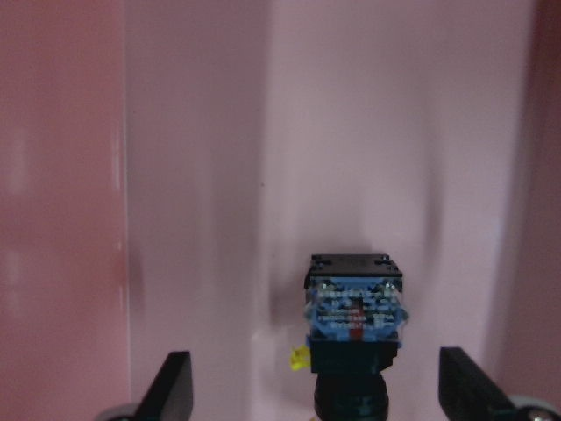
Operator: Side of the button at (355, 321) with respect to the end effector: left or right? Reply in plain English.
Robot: With respect to the fingers, the button at (355, 321) is located on the right.
